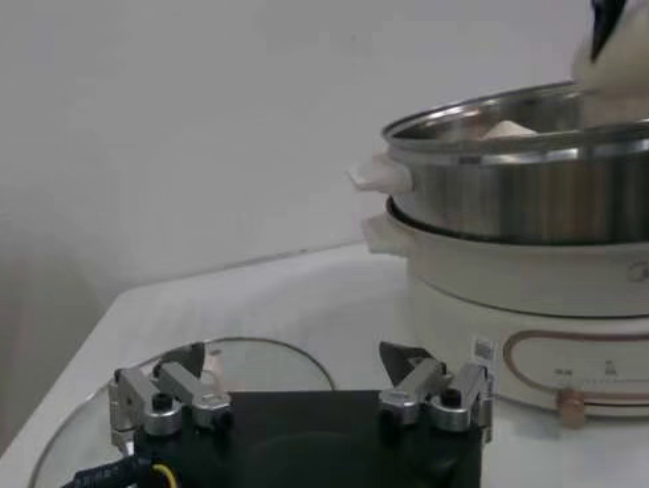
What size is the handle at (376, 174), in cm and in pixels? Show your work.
Actual span ≈ 5.4 cm
Edge pixels: (349, 174), (411, 174)
Span in the image = 411 - 349 = 62 px
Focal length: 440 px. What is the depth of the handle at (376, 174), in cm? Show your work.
Depth = focal length × actual span / span in the image = 440 × 5.4 / 62 = 38.3 cm
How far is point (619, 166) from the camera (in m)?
0.25
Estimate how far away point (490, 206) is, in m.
0.29
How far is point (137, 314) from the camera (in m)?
0.67
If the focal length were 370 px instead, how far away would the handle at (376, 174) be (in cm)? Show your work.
Depth = focal length × actual span / span in the image = 370 × 5.4 / 62 = 32.2 cm
